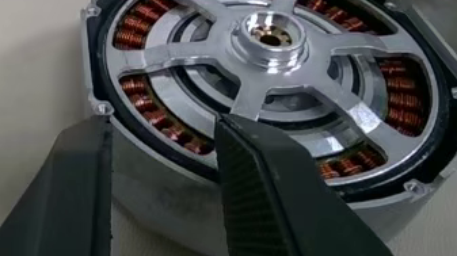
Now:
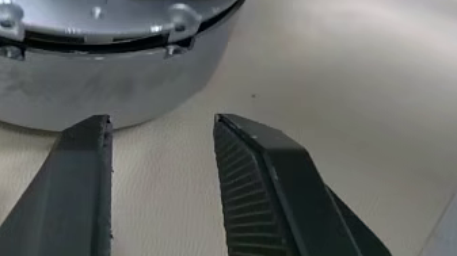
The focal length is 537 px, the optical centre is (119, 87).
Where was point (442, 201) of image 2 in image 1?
out of view
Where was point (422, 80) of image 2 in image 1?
out of view
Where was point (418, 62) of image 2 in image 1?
out of view
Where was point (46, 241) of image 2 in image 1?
on the gripper
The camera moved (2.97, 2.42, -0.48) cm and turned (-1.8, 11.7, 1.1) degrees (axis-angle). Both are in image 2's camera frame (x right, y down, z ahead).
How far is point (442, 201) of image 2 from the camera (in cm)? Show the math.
Same point in image 1: out of view, so can't triangulate
Depth ≈ 14.0 cm
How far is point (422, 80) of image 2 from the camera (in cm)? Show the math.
Same point in image 1: out of view, so can't triangulate
Depth ≈ 17.6 cm
